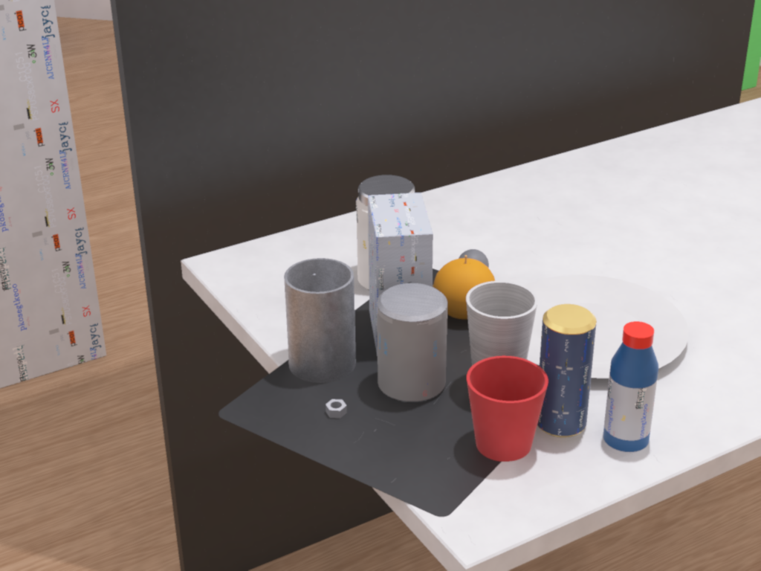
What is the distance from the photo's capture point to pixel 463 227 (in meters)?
1.664

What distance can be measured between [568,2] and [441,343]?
792 mm

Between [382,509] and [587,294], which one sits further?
[382,509]

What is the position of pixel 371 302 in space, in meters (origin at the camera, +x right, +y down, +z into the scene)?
(-0.011, 0.020, 1.448)

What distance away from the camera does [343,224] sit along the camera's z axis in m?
1.674

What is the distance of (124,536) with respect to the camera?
2.144 meters

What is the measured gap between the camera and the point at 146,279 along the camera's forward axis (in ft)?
5.668

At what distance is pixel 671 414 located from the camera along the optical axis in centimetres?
130.6

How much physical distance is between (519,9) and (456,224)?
38.3cm

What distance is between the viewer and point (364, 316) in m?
1.476

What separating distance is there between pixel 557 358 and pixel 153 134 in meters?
0.672

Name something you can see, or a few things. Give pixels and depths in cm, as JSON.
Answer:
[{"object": "mug", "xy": [320, 320], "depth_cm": 131.7}, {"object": "bottle", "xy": [632, 389], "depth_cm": 121.3}]

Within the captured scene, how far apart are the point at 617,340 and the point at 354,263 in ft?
1.176

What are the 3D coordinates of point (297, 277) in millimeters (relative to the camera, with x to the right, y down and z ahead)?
(-91, -9, 1362)

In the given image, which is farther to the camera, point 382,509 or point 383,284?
point 382,509

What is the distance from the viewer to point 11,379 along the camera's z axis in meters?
2.523

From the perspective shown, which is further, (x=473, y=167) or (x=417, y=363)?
(x=473, y=167)

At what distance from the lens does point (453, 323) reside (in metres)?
1.461
